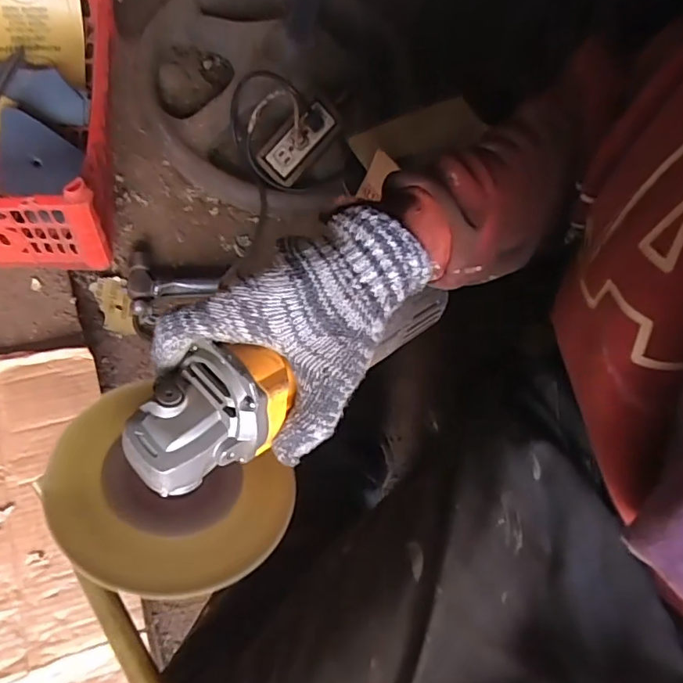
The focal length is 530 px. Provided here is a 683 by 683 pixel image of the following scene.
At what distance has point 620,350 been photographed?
10.22 inches

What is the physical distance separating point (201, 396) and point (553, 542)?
0.25 meters

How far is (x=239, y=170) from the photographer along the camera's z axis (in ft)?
2.54

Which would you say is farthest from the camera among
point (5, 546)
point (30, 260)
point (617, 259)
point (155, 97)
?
point (155, 97)

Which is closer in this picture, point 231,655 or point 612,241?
point 612,241

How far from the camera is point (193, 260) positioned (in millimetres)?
734

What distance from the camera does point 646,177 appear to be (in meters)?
0.25

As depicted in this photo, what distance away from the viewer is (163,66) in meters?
0.82

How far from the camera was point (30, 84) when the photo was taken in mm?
660

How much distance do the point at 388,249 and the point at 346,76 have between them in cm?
66.4

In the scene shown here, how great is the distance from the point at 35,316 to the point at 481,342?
1.921 ft

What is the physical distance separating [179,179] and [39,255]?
23.6cm

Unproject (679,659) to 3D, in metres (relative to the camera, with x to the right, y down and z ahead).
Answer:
(0.188, 0.181, 0.319)

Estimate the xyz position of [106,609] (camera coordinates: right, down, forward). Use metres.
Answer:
(-0.130, 0.147, 0.268)

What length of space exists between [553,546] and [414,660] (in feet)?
0.41

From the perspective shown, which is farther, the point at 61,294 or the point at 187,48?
the point at 187,48

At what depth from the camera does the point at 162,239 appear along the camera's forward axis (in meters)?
0.74

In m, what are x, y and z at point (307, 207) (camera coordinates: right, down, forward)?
(-0.058, -0.198, 0.799)

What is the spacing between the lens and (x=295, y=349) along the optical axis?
0.30 metres

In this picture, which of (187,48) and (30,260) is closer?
(30,260)

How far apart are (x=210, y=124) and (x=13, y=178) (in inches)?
11.21

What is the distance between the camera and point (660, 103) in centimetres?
24.5

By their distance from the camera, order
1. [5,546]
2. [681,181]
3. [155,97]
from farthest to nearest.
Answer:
[155,97], [5,546], [681,181]
